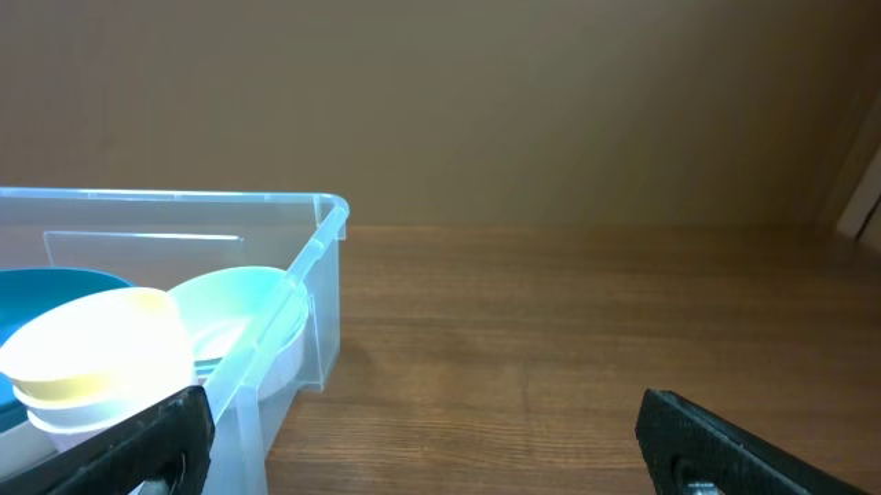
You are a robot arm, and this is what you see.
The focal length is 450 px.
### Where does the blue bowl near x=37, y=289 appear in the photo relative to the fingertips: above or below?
above

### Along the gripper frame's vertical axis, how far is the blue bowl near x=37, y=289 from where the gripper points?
down: 122 mm

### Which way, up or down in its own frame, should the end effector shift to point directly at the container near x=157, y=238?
down

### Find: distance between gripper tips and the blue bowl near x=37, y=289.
approximately 449 mm

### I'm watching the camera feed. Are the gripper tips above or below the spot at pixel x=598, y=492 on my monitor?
above

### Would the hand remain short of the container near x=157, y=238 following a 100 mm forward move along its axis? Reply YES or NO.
YES

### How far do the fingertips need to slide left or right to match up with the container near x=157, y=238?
left: 247 mm

